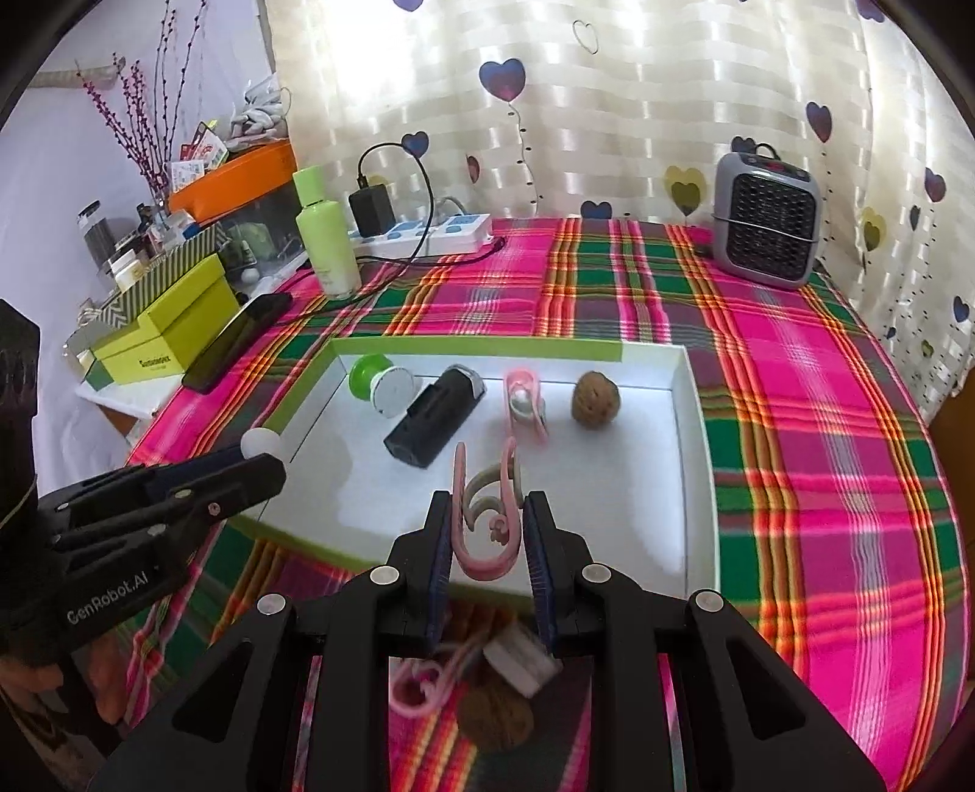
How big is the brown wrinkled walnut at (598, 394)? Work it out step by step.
True size ≈ 2.8 cm
Opposite edges: (580, 423), (609, 379)
Apparent size = √((609 - 580)² + (423 - 379)²) = 53 px
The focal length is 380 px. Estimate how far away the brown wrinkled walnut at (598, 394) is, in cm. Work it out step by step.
Depth = focal length × true size / apparent size = 380 × 2.8 / 53 = 20.1 cm
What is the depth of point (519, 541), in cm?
10.6
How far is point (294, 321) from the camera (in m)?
0.363
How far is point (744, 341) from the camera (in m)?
0.237
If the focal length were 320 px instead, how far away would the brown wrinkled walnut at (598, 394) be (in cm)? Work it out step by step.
Depth = focal length × true size / apparent size = 320 × 2.8 / 53 = 16.9 cm
